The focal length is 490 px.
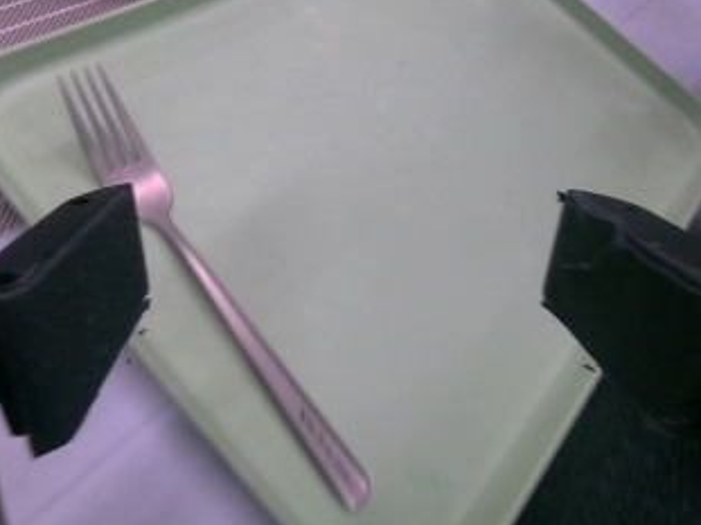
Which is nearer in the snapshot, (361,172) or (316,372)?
(316,372)

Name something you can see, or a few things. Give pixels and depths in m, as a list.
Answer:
- fork (208, 282): 0.184 m

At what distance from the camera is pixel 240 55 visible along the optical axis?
24.1 cm

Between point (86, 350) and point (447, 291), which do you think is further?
point (447, 291)

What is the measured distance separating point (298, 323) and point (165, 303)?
51mm

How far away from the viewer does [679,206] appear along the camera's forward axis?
307 mm

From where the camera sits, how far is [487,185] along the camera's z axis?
261 mm

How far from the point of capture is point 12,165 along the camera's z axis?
6.99 inches

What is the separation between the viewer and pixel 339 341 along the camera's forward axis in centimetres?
19.4

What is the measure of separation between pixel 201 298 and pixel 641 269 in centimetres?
14.5

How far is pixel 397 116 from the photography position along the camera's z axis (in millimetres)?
260

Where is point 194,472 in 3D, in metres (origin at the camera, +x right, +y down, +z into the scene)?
(-0.052, 0.070, 0.160)

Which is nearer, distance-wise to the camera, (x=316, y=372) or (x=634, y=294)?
(x=634, y=294)

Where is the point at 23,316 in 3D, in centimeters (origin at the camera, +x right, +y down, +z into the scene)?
(-4.5, 0.7, 6.3)

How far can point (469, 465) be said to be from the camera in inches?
7.53

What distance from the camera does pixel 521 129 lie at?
0.290 meters

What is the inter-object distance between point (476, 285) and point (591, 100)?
180 mm

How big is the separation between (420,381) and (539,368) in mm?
60
